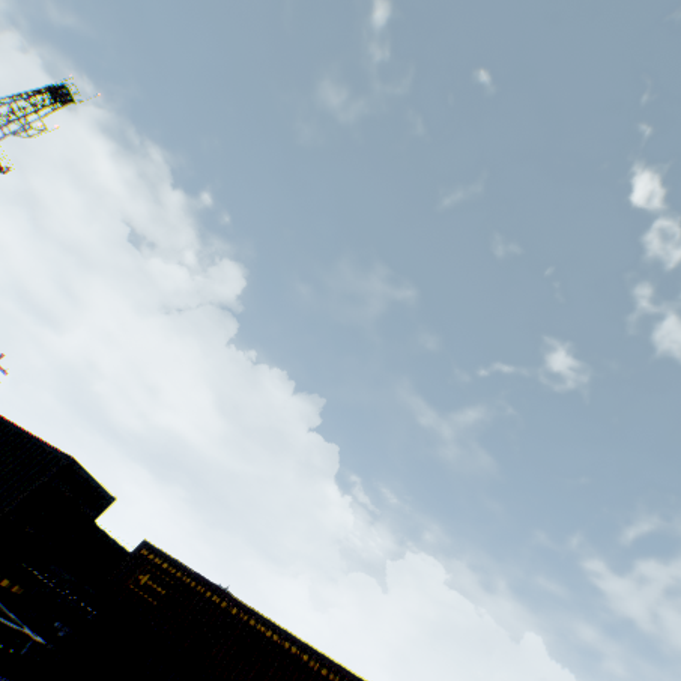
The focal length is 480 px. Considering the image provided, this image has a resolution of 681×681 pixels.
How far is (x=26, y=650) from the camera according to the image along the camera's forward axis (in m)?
6.02

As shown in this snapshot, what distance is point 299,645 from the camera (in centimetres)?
1720

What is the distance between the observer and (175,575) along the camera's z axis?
20599mm

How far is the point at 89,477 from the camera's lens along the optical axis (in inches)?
654

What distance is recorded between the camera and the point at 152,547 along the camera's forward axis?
2182 centimetres

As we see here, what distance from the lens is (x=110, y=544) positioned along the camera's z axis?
32755 millimetres

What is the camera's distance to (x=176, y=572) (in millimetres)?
20684
